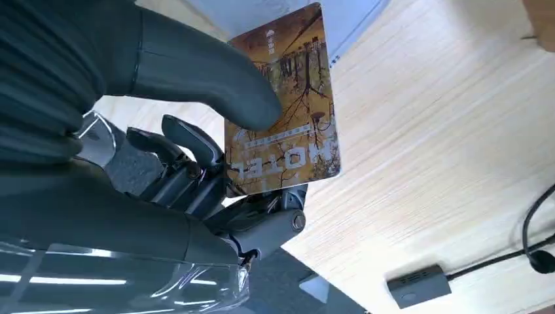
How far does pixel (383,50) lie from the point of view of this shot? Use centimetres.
20.1 centimeters
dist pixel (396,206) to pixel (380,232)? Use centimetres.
4.3 centimeters
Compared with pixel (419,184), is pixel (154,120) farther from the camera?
no
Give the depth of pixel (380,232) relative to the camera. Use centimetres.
32.8 centimeters
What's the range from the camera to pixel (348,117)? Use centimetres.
23.2 centimeters
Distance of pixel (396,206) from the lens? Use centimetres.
30.3 centimeters
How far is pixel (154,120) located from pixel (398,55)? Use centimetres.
19.1 centimeters
